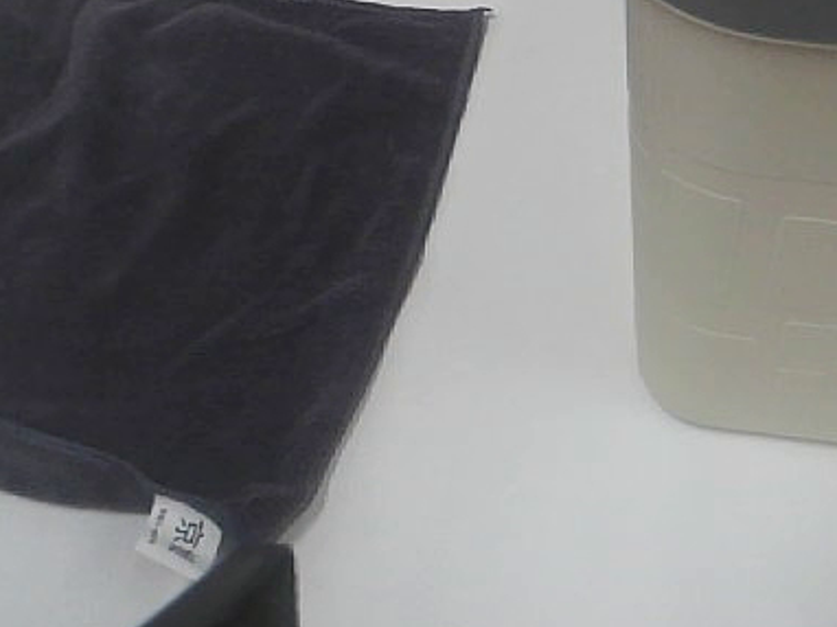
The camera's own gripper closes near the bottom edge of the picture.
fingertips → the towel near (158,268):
38.3 cm
